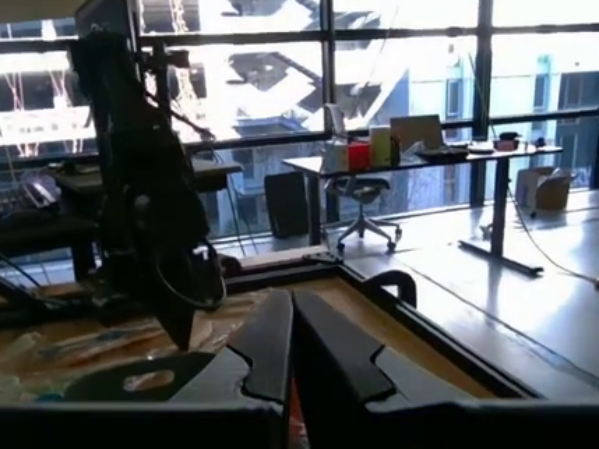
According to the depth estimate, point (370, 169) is 2.58 metres from the camera.
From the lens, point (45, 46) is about 3.00 metres away.
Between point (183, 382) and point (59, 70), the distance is 3.34 metres.
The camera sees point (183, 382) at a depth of 0.42 metres.
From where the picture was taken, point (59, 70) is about 3.07 metres away.
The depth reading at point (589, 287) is 2.80 metres.
